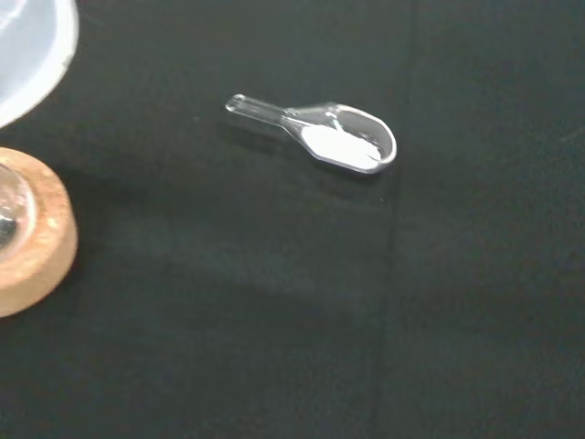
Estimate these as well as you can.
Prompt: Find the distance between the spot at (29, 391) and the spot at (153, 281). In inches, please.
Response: 2.9

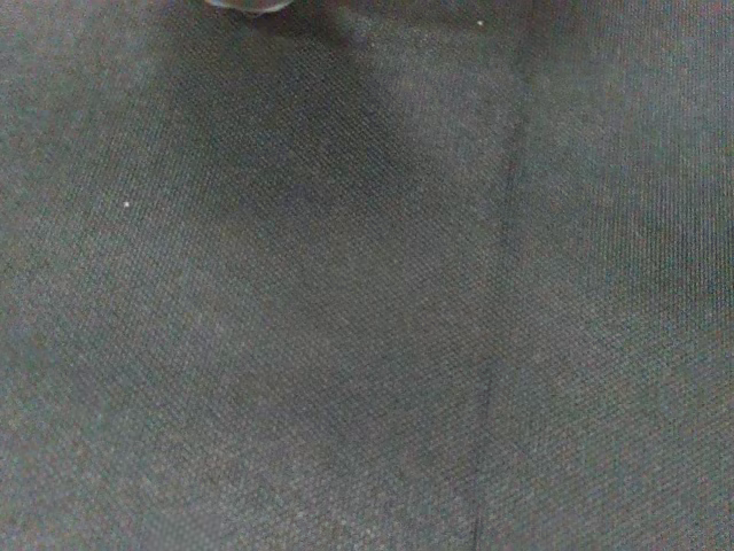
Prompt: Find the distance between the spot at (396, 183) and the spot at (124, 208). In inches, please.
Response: 1.8

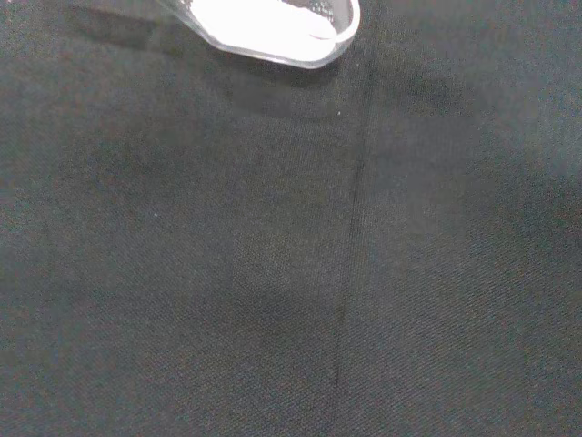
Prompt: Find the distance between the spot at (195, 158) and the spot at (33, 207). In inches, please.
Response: 2.0

